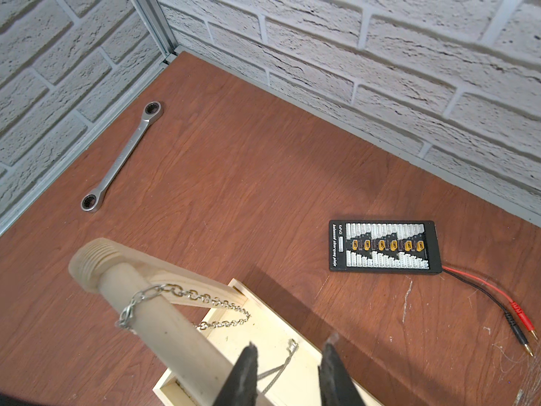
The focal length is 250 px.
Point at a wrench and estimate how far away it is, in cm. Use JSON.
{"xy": [93, 200], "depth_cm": 43.1}
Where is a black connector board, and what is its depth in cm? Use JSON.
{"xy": [370, 246], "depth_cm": 34.0}
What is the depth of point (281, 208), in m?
0.39
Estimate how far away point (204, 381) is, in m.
0.10
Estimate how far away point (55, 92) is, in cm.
46.1
